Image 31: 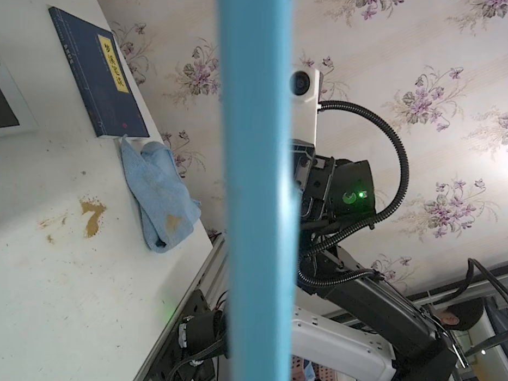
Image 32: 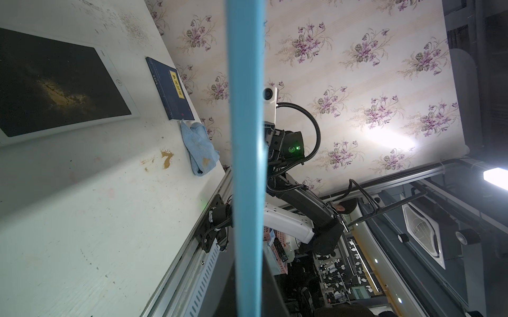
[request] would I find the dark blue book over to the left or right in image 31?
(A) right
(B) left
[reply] (B)
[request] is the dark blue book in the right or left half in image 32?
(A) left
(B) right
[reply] (A)
